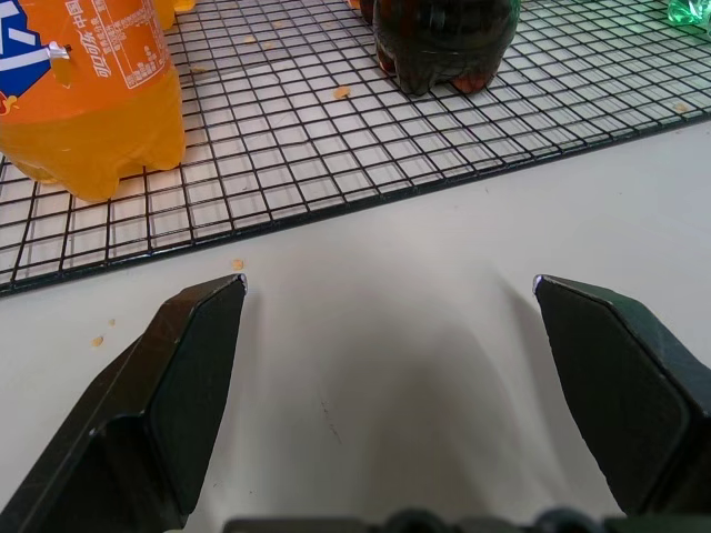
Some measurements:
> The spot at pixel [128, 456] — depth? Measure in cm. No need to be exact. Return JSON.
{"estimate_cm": 6}
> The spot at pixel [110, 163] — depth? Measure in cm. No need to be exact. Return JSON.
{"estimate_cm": 14}
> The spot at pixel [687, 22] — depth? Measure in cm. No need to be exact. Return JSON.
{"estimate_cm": 24}
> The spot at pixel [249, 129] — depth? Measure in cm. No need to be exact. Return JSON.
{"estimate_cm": 18}
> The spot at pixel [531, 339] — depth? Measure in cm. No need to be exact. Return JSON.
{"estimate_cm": 12}
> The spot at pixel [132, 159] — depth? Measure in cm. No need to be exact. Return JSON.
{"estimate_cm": 15}
